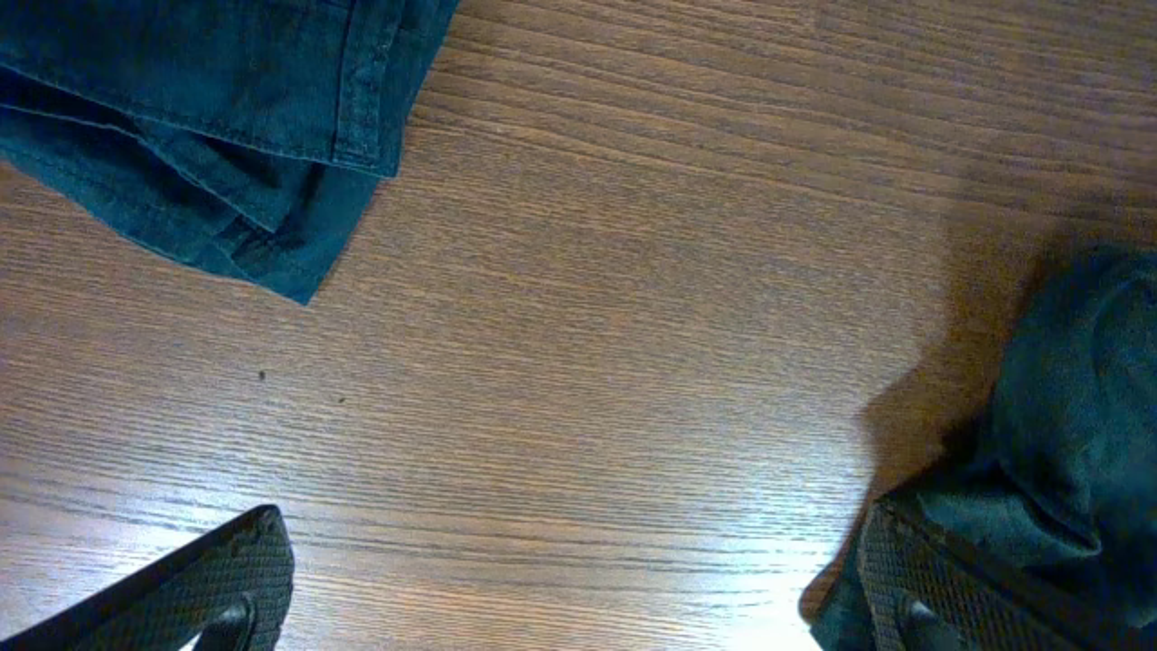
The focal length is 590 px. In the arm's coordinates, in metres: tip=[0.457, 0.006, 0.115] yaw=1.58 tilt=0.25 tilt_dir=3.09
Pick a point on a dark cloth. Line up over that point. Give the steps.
Dark cloth: pixel (1045, 500)
Going straight down, the gripper lands at: (572, 351)
Offset right in the image ≈ 0.174 m
Offset up in the image ≈ -0.052 m
Image right, in the arm's axes = (cos(yaw), sin(yaw)) = (cos(1.58), sin(1.58)) = (-0.009, 1.000)
Image up, in the arm's axes = (-sin(yaw), cos(yaw)) = (-1.000, -0.009)
Move = offset right · image right + offset up · image up = 0.174 · (-0.009, 1.000) + (-0.052) · (-1.000, -0.009) = (0.050, 0.174) m
Goal = tip + move = (0.457, 0.006) + (0.050, 0.174) = (0.507, 0.180) m
Distance to move = √(0.050² + 0.174²) = 0.181 m
Already lined up (within 0.02 m)? 0.181 ≥ 0.02, so no
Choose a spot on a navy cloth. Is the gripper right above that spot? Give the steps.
Navy cloth: pixel (203, 114)
Going straight down, the gripper lands at: (572, 351)
Offset right in the image ≈ -0.101 m
Offset up in the image ≈ 0.077 m
Image right, in the arm's axes = (cos(yaw), sin(yaw)) = (cos(1.58), sin(1.58)) = (-0.009, 1.000)
Image up, in the arm's axes = (-sin(yaw), cos(yaw)) = (-1.000, -0.009)
Move = offset right · image right + offset up · image up = -0.101 · (-0.009, 1.000) + 0.077 · (-1.000, -0.009) = (-0.076, -0.102) m
Goal = tip + move = (0.457, 0.006) + (-0.076, -0.102) = (0.381, -0.096) m
Distance to move = √((-0.076)² + (-0.102)²) = 0.127 m
Lined up (within 0.02 m)? 0.127 ≥ 0.02, so no
